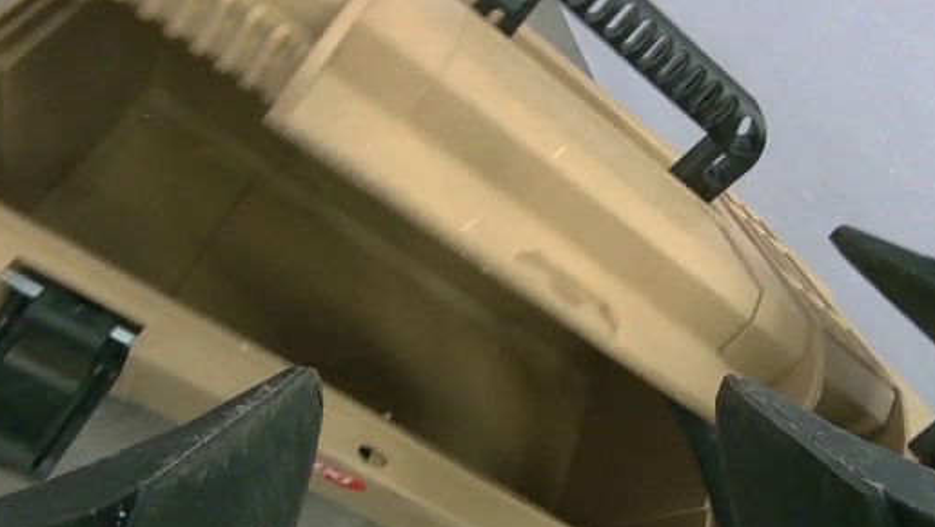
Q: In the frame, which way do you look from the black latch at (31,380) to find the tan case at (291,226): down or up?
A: up
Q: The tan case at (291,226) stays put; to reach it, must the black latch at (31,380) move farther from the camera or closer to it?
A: farther
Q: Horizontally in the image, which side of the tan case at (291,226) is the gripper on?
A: right
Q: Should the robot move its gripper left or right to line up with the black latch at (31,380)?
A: left
